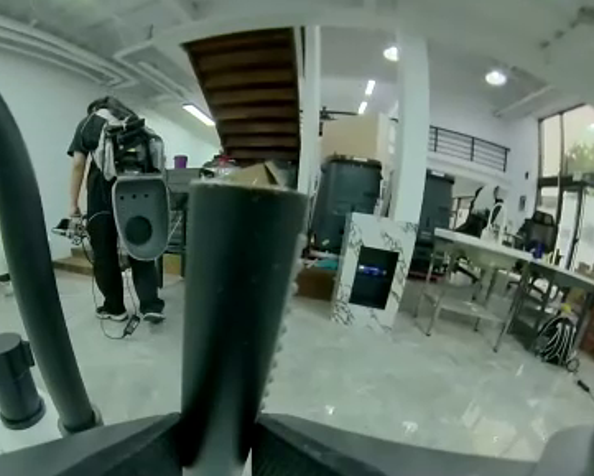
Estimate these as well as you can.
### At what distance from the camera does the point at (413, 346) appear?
1684 mm

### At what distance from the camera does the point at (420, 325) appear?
2100 mm

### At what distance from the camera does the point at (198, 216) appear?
61 mm

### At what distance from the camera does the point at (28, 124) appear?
1642 mm

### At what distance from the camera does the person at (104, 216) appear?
1139 mm

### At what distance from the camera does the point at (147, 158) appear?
1184 mm

